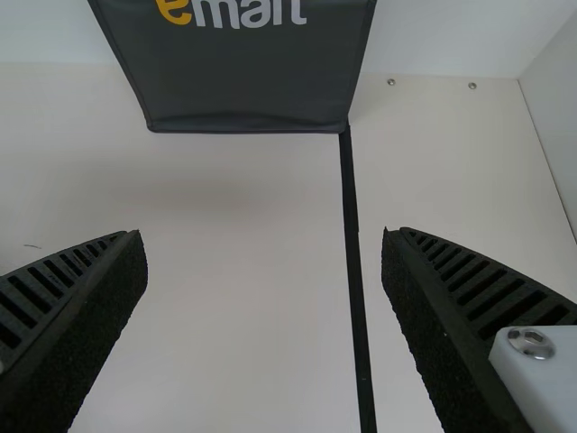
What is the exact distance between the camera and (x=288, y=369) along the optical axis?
0.393 metres

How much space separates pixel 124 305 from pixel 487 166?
55.7cm

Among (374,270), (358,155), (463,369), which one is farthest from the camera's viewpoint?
(358,155)

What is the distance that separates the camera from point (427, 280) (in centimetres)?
8.7

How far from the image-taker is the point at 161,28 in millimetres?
367

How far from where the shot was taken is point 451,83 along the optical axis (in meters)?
0.597

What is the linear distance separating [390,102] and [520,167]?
0.719ft

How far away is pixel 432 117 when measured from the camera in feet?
1.841

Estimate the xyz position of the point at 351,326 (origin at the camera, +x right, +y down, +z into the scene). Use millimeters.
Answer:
(73, 130, 417)

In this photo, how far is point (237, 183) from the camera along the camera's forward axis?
1.618 feet

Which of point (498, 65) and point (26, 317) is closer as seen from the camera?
point (26, 317)

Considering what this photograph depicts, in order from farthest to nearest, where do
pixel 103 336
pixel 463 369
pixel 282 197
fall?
pixel 282 197 > pixel 103 336 > pixel 463 369

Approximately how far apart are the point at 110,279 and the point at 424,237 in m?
0.090

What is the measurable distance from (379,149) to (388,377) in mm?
313

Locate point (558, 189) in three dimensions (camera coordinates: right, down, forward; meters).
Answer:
(0.396, -0.039, 0.514)

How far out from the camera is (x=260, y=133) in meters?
0.531

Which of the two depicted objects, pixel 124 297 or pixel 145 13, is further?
pixel 145 13

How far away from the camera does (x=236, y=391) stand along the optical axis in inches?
15.03

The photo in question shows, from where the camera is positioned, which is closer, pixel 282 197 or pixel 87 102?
pixel 282 197

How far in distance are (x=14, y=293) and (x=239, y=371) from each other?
1.140ft

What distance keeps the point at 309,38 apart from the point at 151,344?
383 mm

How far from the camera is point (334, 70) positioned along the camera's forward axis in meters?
0.431

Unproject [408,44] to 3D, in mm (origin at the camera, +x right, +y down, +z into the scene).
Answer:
(187, -268, 549)
